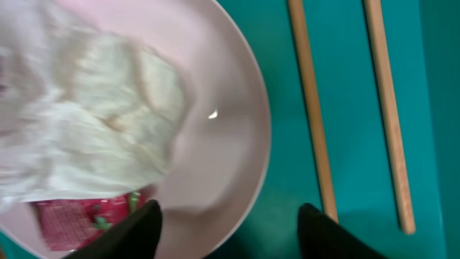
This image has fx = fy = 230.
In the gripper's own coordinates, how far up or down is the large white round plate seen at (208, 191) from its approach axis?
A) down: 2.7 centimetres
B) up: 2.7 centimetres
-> A
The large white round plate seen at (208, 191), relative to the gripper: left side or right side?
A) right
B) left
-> B
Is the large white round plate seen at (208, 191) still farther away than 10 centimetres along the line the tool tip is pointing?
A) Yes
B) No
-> B
